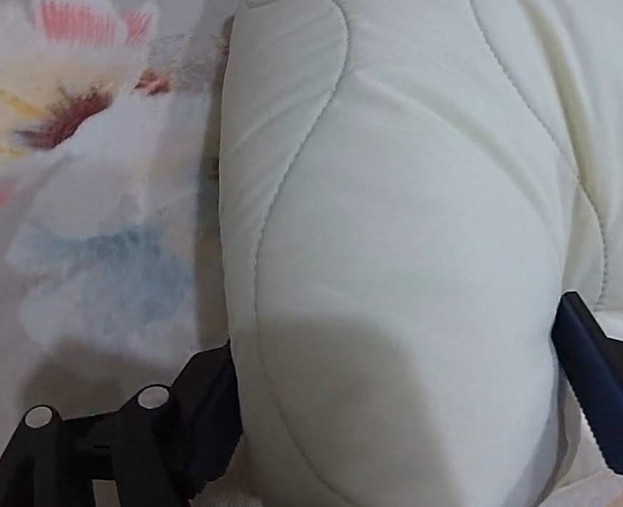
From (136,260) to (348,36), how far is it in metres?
0.12

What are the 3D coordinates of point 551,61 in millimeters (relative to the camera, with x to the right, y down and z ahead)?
(68, -55, 107)

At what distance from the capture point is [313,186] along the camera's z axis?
0.329 feet

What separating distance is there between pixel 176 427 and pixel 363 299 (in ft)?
0.15

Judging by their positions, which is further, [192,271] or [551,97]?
[192,271]

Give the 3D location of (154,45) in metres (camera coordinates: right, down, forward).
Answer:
(-0.108, -0.127, 0.255)

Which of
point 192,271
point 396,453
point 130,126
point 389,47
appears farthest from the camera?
point 130,126

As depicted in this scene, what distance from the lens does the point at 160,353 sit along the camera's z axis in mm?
154

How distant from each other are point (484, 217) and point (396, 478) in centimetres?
6.0

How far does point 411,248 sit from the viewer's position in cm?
9.0

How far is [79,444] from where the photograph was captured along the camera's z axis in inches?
3.02

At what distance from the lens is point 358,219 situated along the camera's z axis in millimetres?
94

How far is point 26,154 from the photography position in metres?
0.19

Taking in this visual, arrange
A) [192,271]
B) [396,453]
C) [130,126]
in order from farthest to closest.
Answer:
[130,126]
[192,271]
[396,453]

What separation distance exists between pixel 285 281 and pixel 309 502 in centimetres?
5.1

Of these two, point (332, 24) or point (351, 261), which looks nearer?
point (351, 261)

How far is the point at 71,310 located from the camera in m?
0.16

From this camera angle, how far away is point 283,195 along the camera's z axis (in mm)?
104

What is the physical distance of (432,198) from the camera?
0.09 metres

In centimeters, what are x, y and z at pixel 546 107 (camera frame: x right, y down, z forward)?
(6.4, -4.0, 10.6)

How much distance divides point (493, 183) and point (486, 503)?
0.07m

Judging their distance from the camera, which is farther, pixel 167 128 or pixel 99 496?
pixel 167 128

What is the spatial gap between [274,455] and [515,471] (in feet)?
0.18
